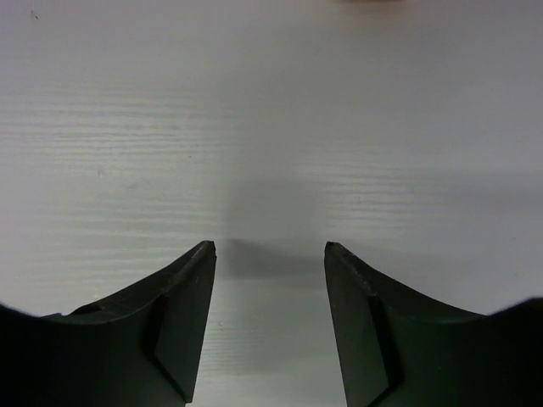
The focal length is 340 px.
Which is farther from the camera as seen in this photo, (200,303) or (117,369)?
(200,303)

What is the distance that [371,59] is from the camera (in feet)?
0.51

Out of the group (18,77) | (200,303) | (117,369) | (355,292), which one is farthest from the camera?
(18,77)

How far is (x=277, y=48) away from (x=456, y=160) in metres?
0.10

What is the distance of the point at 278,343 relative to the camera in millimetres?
168

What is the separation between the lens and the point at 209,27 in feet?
0.51

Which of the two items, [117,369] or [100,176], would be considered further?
[100,176]

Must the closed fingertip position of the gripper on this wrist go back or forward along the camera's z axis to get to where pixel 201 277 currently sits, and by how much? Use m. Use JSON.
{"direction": "back", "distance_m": 0.023}

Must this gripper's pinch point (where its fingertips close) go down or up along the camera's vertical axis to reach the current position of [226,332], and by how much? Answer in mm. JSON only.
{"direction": "down", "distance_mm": 45}

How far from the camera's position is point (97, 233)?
0.16 m

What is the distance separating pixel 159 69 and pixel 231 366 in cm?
15.1

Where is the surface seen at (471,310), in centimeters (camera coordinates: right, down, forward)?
(10.2, 5.5, 16.6)

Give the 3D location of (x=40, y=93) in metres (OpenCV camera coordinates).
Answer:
(-0.109, -0.052, 0.158)

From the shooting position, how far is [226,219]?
0.16 m

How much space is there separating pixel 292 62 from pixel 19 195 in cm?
14.7

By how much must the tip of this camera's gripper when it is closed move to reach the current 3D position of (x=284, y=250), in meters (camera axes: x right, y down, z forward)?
(0.008, 0.003, 0.015)

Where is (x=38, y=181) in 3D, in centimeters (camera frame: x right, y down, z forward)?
(-11.2, -1.0, 16.1)

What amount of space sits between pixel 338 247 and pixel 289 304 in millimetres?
49

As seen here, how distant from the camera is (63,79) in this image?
0.16m

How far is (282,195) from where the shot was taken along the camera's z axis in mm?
161

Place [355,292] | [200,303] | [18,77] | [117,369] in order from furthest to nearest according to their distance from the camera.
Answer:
[18,77] → [200,303] → [355,292] → [117,369]

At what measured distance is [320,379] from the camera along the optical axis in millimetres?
170

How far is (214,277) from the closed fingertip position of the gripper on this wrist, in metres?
0.04

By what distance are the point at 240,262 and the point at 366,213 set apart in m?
0.07

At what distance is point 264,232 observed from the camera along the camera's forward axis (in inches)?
6.42

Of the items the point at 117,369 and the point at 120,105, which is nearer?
the point at 117,369

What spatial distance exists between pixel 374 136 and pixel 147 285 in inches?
4.72
